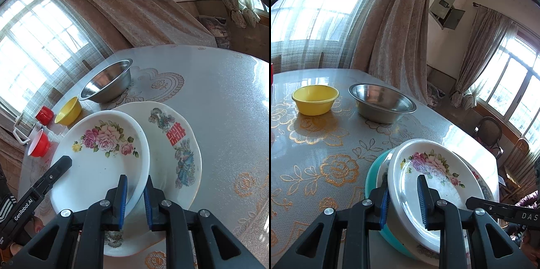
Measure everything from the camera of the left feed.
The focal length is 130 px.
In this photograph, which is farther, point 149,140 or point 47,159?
point 47,159

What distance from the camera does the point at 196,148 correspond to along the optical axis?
0.101 metres

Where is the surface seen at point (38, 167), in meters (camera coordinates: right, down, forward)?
(-0.350, 0.113, 0.352)

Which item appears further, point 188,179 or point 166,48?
point 166,48

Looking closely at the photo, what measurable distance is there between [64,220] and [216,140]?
6.70 inches

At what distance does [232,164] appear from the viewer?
108mm

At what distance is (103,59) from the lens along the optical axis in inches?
38.01

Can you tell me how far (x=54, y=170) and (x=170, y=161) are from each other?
0.455ft

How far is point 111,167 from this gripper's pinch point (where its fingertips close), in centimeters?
4.0

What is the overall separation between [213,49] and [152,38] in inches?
26.84

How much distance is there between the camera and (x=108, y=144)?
0.549ft

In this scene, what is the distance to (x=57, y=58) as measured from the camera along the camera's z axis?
759 millimetres

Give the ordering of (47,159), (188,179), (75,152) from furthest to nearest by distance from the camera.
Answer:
(47,159), (75,152), (188,179)

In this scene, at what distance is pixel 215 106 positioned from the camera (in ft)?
0.528

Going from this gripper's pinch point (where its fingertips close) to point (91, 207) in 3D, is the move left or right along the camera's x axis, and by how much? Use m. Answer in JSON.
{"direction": "left", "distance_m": 0.028}

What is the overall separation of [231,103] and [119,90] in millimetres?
241

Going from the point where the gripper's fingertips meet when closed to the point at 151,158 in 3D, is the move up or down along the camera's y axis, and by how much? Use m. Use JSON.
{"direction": "up", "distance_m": 0.019}

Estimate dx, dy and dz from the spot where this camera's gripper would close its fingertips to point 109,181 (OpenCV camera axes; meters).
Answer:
(-0.032, 0.010, 0.018)

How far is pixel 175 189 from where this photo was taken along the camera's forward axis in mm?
97

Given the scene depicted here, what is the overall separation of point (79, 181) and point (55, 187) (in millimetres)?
38

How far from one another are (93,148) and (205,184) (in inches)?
6.00

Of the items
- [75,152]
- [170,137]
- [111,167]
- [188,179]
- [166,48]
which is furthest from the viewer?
[166,48]

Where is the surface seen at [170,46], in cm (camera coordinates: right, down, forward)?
(13.5, -33.9, 38.6)

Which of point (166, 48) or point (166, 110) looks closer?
point (166, 110)

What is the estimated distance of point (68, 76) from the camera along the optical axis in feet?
2.944

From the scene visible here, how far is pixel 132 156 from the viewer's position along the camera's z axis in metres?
0.141

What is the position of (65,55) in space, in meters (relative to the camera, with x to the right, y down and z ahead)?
(-0.575, -0.678, 0.806)
